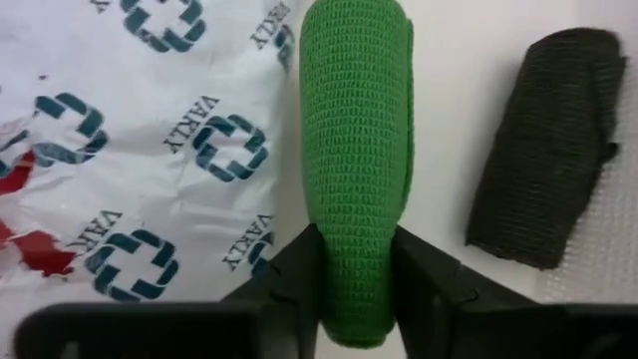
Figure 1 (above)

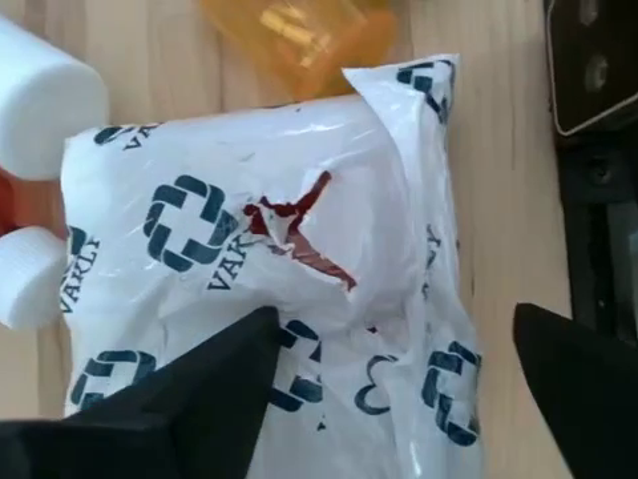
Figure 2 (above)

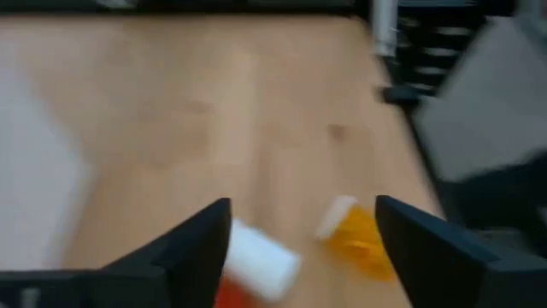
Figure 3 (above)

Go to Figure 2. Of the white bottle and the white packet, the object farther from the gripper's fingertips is the white bottle.
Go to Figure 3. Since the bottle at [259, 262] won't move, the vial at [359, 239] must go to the left in the image to meet it.
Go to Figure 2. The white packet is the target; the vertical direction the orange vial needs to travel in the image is down.
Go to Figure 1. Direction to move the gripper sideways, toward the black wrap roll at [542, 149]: right.
